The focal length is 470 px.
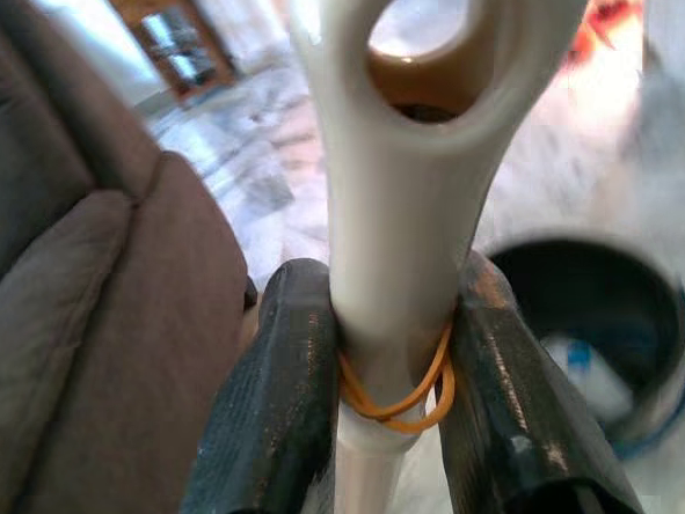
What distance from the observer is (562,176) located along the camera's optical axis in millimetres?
1120

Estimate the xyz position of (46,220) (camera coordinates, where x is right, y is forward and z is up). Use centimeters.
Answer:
(-51.3, 82.4, 6.4)

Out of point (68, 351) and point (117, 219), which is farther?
point (117, 219)

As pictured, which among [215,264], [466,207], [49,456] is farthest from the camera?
[215,264]

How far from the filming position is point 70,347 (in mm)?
608

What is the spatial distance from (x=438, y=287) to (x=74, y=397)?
2.088 feet

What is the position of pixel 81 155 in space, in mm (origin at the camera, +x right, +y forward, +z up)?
(-465, 845, 181)

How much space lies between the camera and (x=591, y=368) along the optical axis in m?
0.767

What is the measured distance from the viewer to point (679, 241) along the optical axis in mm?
866

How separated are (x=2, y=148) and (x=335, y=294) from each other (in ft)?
3.085

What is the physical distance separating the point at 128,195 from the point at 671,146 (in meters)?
1.149

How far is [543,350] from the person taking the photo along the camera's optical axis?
2.62 inches

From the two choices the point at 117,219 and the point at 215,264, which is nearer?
the point at 117,219

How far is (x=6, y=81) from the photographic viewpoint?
0.794 m

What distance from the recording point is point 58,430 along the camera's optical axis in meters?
0.546

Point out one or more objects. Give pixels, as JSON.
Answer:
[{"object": "hand brush", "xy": [396, 151]}]

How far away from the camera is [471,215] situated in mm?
65
